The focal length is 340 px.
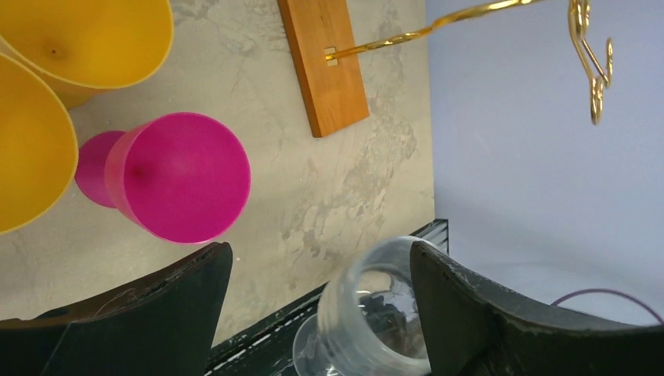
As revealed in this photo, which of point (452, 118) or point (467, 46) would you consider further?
point (452, 118)

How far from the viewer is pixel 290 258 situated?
0.492 metres

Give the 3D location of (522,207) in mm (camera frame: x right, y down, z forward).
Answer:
(391, 34, 705)

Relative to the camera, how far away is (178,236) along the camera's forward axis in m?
0.217

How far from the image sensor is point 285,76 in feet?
1.517

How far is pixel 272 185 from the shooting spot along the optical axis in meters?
0.459

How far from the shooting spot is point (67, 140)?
17.0cm

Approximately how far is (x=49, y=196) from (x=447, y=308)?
0.631 feet

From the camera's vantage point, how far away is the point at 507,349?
6.6cm

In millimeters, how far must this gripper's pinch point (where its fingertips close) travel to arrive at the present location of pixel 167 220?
148

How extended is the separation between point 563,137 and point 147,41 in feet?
2.255

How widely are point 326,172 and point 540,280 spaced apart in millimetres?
533

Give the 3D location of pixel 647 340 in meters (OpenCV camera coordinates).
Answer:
(0.038, 0.018, 0.040)

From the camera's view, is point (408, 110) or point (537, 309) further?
point (408, 110)

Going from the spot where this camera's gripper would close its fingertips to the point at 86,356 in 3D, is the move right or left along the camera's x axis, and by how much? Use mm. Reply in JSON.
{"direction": "left", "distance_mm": 39}

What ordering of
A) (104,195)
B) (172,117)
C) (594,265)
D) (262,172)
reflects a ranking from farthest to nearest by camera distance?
(594,265) > (262,172) > (104,195) > (172,117)

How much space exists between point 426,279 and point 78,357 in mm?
101

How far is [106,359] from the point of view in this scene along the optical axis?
0.067 metres

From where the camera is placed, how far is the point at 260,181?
1.457ft

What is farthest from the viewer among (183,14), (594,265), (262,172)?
(594,265)

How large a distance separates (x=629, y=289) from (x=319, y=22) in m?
0.714

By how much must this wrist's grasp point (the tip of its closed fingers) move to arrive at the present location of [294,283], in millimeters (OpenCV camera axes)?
(-56, 112, 353)

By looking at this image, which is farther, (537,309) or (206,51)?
(206,51)

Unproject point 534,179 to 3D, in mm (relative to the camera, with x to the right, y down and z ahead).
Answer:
(400, -23, 677)

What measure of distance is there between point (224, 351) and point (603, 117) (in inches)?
27.96

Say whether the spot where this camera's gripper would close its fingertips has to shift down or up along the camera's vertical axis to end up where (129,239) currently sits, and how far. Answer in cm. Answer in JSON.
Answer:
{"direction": "down", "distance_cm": 2.3}

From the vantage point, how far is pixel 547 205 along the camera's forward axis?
0.672 metres
